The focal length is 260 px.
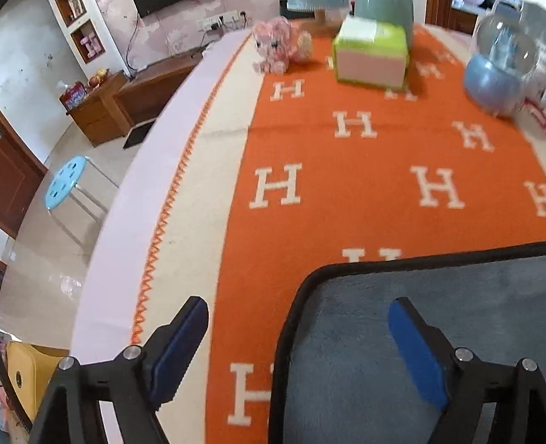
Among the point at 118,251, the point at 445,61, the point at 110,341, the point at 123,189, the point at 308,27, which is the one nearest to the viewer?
the point at 110,341

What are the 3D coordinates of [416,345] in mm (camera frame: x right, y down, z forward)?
(52, 45, 76)

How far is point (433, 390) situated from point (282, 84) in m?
0.375

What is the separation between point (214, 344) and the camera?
0.558 feet

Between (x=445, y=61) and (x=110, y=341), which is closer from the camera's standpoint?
(x=110, y=341)

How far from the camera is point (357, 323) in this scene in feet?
0.486

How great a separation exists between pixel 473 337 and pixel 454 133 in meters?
0.224

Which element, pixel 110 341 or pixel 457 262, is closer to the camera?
pixel 457 262

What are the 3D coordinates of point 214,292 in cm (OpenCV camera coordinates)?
(-4.5, 5.4, 19.1)

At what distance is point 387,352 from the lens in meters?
0.133

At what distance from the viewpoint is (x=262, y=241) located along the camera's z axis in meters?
0.207

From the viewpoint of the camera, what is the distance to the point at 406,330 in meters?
0.086

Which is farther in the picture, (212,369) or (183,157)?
(183,157)

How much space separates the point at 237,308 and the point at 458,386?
155 mm

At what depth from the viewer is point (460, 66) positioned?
31.9cm

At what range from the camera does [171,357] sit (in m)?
0.074

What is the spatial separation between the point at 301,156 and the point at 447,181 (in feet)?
0.476

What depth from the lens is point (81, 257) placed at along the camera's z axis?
1285mm

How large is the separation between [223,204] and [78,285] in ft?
5.012

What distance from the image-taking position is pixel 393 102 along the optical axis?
10.77 inches

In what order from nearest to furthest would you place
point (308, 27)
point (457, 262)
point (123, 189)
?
point (457, 262)
point (123, 189)
point (308, 27)

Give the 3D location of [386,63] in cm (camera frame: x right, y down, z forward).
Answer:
(13.8, -20.4, 26.1)

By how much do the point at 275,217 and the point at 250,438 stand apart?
0.174 m
